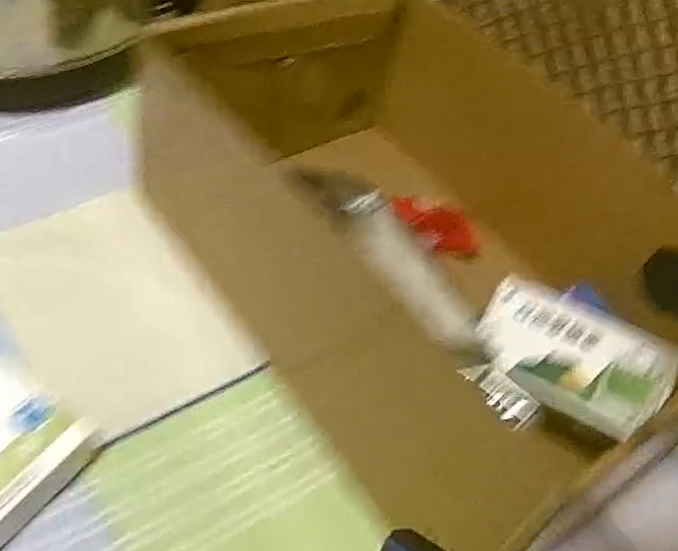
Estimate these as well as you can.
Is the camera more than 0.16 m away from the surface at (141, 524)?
Yes
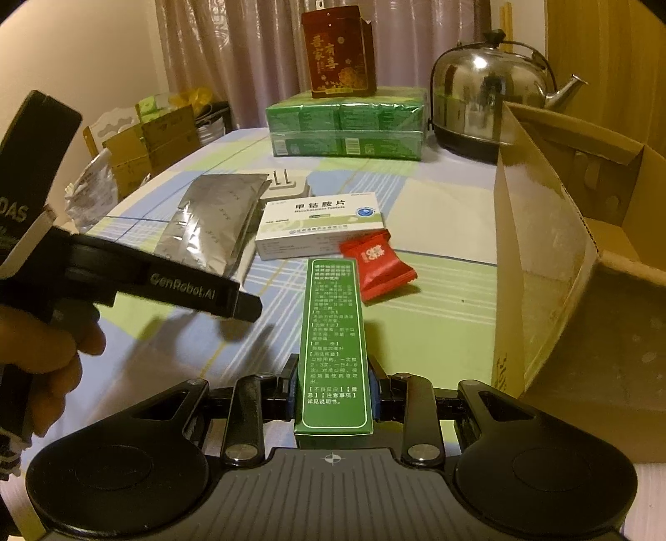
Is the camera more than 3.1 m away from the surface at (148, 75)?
No
